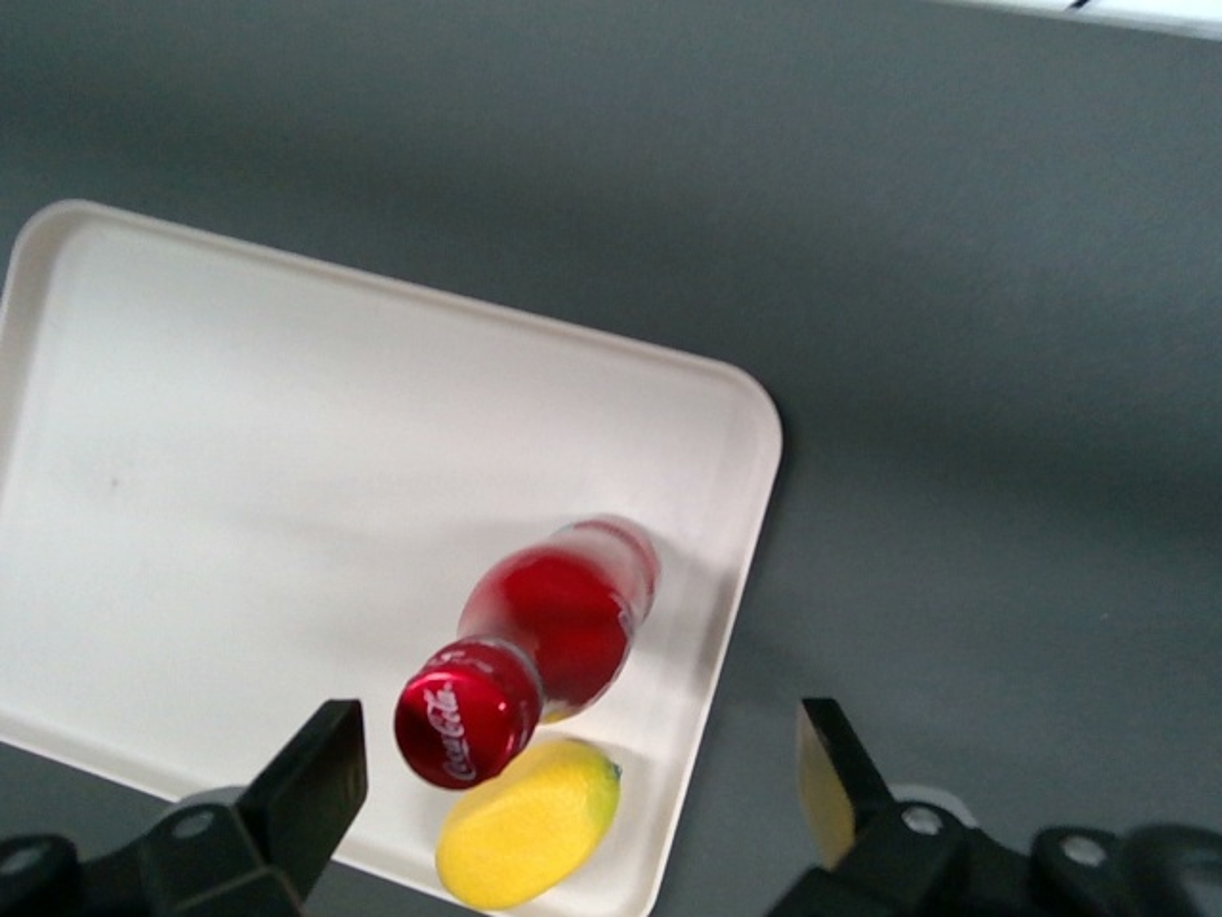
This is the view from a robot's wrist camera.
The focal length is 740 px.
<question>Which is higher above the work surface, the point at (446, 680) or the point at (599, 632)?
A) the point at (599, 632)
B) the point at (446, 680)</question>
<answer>B) the point at (446, 680)</answer>
